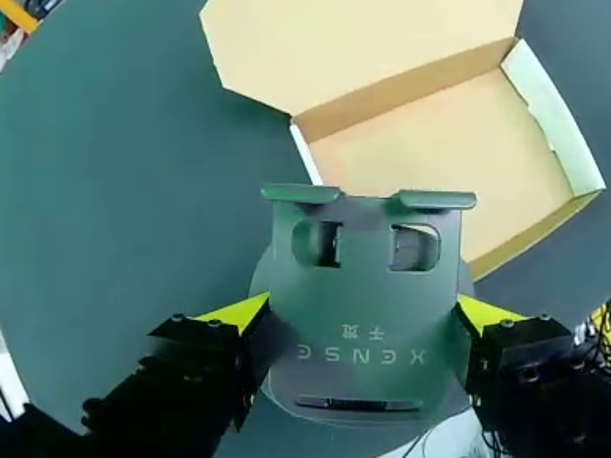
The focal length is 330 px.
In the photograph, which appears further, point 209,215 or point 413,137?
point 209,215

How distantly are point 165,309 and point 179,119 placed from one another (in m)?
0.164

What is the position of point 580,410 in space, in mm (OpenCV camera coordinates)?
(47, 37, 38)

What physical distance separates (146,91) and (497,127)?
1.058 ft

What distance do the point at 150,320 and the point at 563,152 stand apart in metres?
0.374

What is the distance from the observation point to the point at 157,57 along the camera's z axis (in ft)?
0.930

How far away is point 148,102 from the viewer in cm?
28.0

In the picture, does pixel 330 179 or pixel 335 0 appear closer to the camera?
pixel 335 0

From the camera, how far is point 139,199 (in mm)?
273

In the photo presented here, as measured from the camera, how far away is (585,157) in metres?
0.173

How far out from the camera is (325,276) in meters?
0.094

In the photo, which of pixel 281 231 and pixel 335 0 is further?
pixel 335 0

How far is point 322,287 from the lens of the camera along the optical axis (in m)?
0.094

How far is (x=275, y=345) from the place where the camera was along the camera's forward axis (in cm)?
9.9

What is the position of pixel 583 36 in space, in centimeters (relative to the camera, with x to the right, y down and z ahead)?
(28.2, -19.1, 20.6)

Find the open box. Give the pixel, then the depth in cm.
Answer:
(446,146), 22.9 cm

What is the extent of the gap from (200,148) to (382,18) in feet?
0.581

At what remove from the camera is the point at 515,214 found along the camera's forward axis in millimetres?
216

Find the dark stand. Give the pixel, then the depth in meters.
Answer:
(362,319), 0.092 meters
